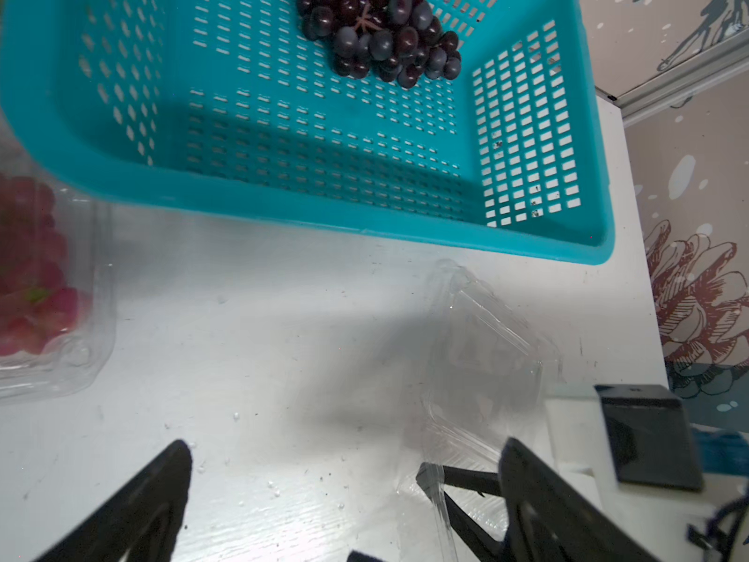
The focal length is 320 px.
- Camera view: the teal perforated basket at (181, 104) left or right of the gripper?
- left
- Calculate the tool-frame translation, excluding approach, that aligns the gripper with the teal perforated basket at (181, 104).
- 4.3 inches left / 3.5 inches up
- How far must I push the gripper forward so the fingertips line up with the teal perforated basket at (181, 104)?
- approx. 6.9 inches
